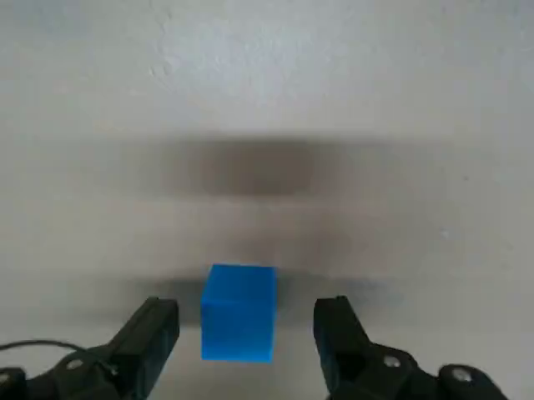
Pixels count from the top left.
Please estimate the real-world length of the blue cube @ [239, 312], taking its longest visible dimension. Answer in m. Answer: around 0.047 meters
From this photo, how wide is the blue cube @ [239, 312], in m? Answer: around 0.033 meters
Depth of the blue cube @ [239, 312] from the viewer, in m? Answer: around 0.144 meters
